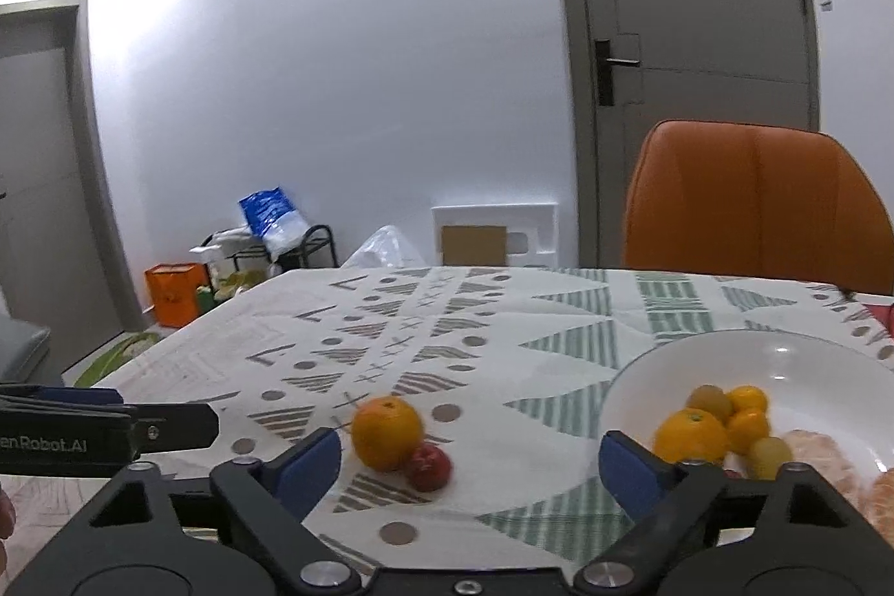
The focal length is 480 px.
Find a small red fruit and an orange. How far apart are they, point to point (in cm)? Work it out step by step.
Small red fruit: at (427, 468), depth ≈ 23.5 cm
Orange: at (388, 430), depth ≈ 24.7 cm
Difference in the image plane ≈ 2.7 cm
Depth difference = 24.7 - 23.5 = 1.2 cm
Total distance = √(difference in the image plane² + depth difference²) = √(2.7² + 1.2²) = 3.0 cm
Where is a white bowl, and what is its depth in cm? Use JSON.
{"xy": [822, 387], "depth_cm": 23.6}
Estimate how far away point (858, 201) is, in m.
0.556
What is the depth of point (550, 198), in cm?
166.2
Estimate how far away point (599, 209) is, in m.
1.621
